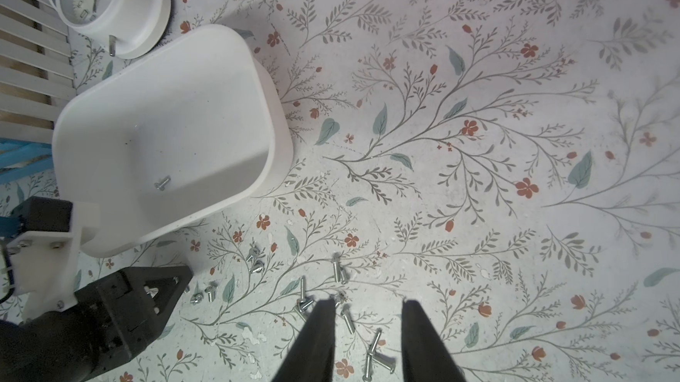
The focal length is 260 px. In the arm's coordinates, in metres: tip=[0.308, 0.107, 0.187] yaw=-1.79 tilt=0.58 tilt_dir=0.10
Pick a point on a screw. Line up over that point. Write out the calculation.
Screw: pixel (368, 357)
Going straight down, the gripper lands at: (402, 237)
Gap right in the picture ≈ -0.034 m
Gap up in the picture ≈ -0.114 m
Picture right, in the arm's axes = (cos(yaw), sin(yaw)) = (cos(-1.79), sin(-1.79)) = (-0.217, -0.976)
Picture up, in the arm's axes = (-sin(yaw), cos(yaw)) = (0.976, -0.217)
Move = gap right × picture right + gap up × picture up = -0.034 × (-0.217, -0.976) + (-0.114) × (0.976, -0.217) = (-0.104, 0.058) m
Target = tip + move = (0.308, 0.107) + (-0.104, 0.058) = (0.204, 0.165) m
Distance to move = √((-0.104)² + 0.058²) = 0.119 m
Lined up to begin with (within 0.02 m)? 0.119 ≥ 0.02, so no
